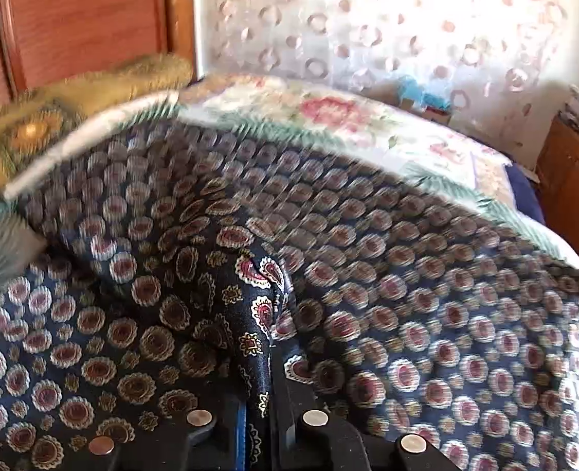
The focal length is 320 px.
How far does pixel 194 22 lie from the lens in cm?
170.6

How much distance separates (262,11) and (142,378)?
204.2cm

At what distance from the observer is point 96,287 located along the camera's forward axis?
148 millimetres

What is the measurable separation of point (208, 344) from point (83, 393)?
0.207ft

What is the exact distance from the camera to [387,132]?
98.5cm

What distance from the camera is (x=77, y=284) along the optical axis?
0.483ft

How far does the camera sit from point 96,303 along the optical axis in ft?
0.465

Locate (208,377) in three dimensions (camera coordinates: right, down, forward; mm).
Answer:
(-32, 57, 117)

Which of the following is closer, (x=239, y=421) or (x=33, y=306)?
(x=239, y=421)

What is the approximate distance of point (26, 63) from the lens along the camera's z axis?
563 mm

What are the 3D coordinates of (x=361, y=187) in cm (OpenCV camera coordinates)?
(5.1, -3.4, 22.2)

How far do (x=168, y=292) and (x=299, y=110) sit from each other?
39.50 inches

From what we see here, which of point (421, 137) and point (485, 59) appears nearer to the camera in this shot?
point (421, 137)

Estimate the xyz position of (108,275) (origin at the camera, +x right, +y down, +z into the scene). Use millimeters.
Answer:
(-94, 19, 146)

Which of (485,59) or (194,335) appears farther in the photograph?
(485,59)

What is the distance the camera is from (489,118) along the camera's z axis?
1.439m

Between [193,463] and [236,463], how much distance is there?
0.010 metres

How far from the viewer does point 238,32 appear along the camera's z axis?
5.625ft

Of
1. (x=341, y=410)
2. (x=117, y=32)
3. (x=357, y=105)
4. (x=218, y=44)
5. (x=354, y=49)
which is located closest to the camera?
(x=341, y=410)

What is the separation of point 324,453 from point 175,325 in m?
0.093

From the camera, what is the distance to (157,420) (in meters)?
0.101

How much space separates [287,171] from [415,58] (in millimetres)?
1707

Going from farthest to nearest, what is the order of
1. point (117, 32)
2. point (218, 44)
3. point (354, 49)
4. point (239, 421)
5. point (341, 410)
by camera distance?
point (218, 44) → point (354, 49) → point (117, 32) → point (341, 410) → point (239, 421)
